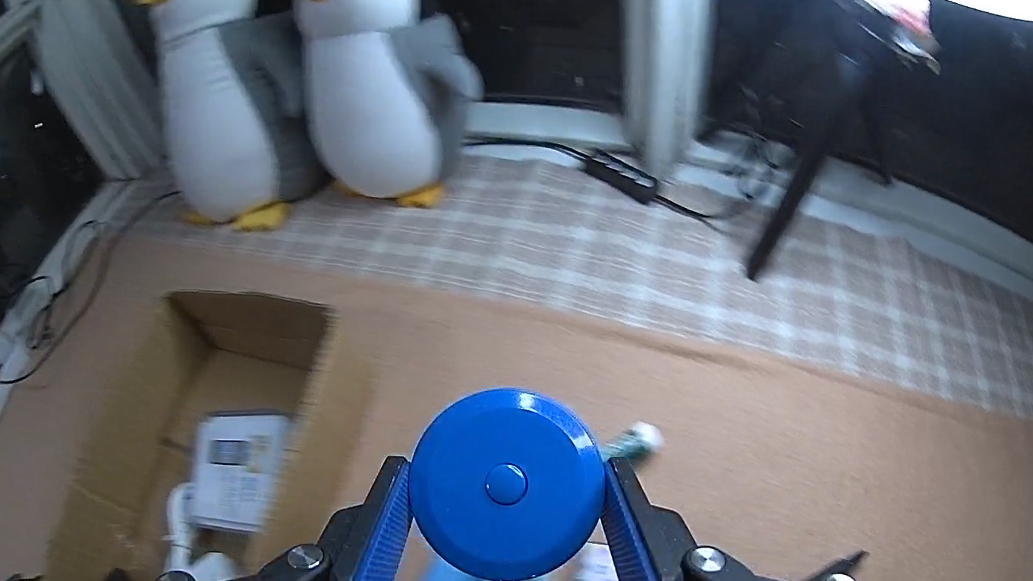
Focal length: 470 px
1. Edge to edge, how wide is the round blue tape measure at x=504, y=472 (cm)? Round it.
5 centimeters
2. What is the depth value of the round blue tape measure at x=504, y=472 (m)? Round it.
0.11 meters
